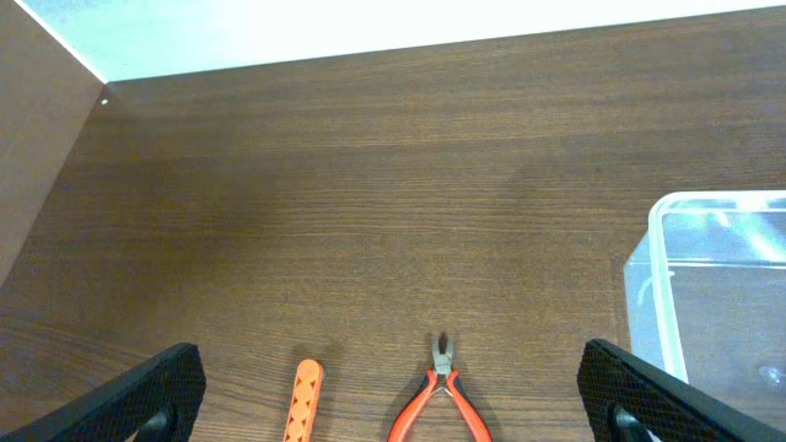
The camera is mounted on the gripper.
How far must the jaws travel forward to reach the level of the red-black pliers in centimetres? Roughly is fine.
Answer: 16 centimeters.
Self-check: in my camera frame, up or down to aim at the red-black pliers?
Answer: Down.
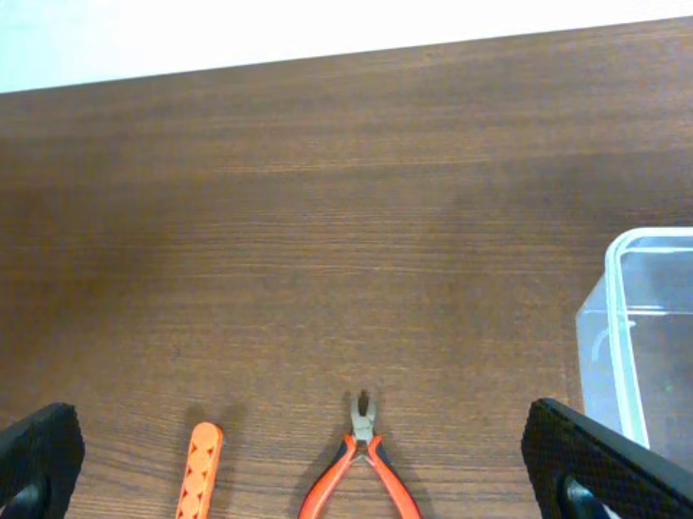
How far must the jaws travel forward to reach the level of the container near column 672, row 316 in centimetres? Roughly is fine.
Answer: 20 centimeters.
Self-check: in my camera frame, up or down to aim at the red-black pliers?
Answer: Down.
